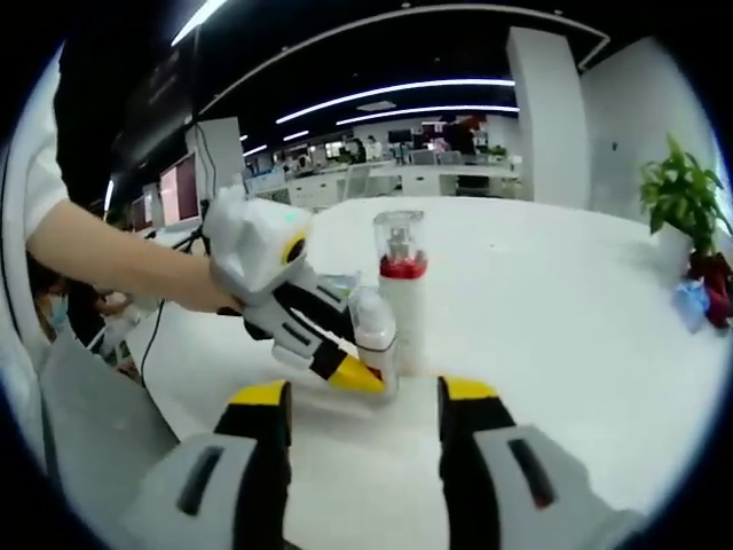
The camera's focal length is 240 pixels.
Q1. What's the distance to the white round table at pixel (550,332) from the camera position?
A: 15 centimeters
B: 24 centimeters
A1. B

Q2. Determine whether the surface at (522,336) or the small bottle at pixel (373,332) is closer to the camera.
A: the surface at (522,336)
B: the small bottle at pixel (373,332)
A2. B

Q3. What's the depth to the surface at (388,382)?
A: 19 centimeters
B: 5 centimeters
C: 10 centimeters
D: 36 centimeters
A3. A

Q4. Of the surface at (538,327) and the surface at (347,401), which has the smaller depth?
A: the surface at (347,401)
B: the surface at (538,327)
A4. A

